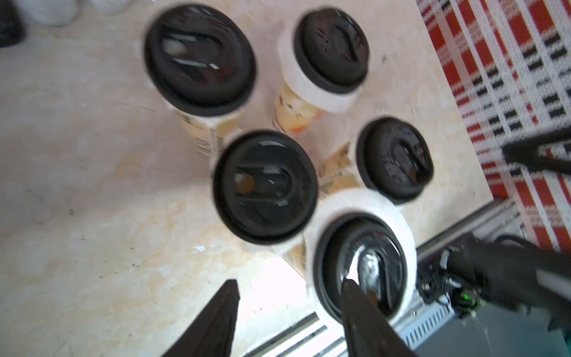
Zoomed in at the bottom of this image and scrolling up, which of the cup or the black lid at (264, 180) comes into view first?
=> the black lid
Which of the cup or the black lid has the larger y coordinate if y increases downward in the image?
=> the black lid
